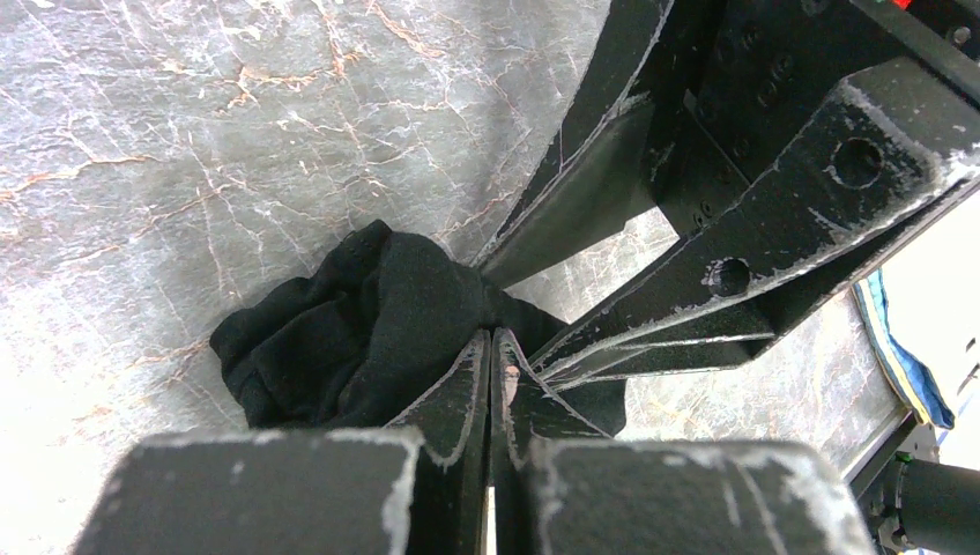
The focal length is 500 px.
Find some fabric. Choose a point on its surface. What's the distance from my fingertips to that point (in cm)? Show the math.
Where the fingertips would meet: pixel (491, 341), depth: about 14.9 cm
Fabric: pixel (355, 334), depth: about 13.8 cm
Ahead = object depth - fingertip depth = 13.8 - 14.9 = -1.1 cm
Right of the fingertips: about -3.7 cm
Down from the fingertips: about -0.3 cm
Total distance = sqrt(ahead^2 + right^2 + down^2) = sqrt((-1.1)^2 + (-3.7)^2 + (-0.3)^2) = 3.9 cm
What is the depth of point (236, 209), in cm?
14.2
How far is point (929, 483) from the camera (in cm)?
35.3
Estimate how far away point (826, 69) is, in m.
0.094
